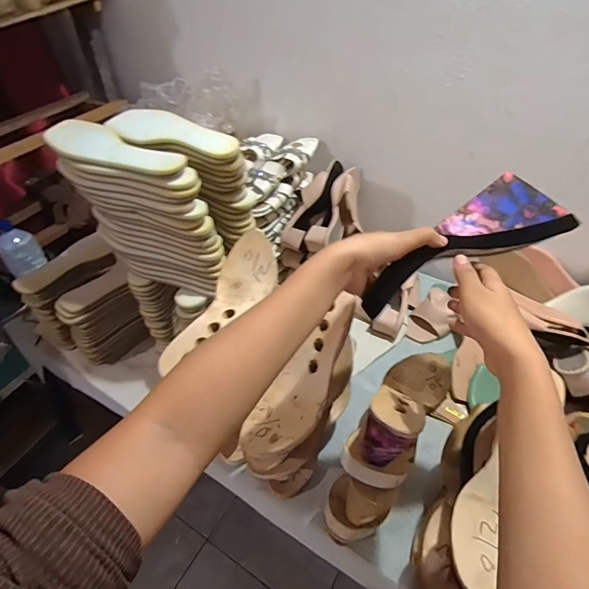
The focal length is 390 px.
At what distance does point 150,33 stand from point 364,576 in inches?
56.20

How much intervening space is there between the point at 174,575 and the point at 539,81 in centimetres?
149.9

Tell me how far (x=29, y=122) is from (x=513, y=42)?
121.1cm

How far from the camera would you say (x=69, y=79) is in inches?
49.83

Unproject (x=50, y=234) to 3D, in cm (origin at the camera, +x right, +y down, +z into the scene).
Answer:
(-67.5, -16.7, 108.3)

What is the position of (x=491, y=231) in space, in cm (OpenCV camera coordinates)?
(20.5, -6.5, 40.8)

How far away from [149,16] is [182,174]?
89.9cm

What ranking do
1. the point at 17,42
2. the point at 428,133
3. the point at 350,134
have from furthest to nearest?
1. the point at 17,42
2. the point at 350,134
3. the point at 428,133

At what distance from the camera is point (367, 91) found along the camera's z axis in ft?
2.786

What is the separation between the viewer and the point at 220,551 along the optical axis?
1163 millimetres

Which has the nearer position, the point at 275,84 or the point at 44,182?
the point at 275,84

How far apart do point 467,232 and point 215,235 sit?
37.3 cm

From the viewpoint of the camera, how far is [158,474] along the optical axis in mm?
249

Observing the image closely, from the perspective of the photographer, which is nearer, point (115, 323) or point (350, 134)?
point (115, 323)

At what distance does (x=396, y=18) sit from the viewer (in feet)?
2.472

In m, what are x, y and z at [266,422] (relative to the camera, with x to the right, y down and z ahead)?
(-0.037, 0.168, 0.512)

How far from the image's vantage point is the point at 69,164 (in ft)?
1.857

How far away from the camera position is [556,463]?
251mm

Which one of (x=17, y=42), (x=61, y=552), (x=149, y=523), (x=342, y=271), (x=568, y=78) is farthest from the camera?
(x=17, y=42)

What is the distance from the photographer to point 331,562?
23.60 inches

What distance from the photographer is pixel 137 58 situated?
1.174 metres

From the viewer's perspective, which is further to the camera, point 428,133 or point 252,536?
point 252,536

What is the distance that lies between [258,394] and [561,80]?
77.4 cm
